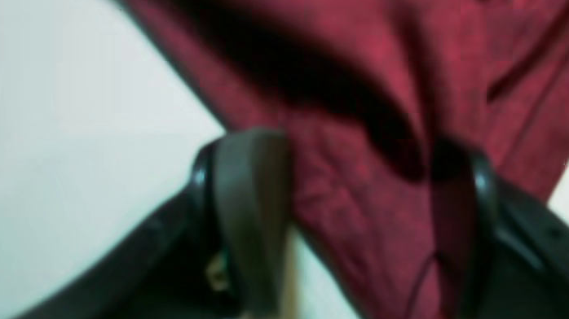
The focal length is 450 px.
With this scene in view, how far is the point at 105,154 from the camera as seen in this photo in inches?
4.98

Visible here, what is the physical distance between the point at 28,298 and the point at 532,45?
0.15m

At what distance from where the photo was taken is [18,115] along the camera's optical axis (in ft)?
0.42

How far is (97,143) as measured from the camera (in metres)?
0.13

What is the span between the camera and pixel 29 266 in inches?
4.87

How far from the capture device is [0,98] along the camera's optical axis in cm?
12.9

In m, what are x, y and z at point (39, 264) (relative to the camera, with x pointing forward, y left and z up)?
(0.124, 0.062, -0.027)

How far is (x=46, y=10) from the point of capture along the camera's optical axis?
0.13m

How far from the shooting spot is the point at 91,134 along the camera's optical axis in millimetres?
127

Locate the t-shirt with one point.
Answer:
[406,26]

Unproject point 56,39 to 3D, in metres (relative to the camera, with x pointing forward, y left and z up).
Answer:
(0.131, 0.058, 0.031)

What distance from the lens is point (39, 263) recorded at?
12.4 centimetres
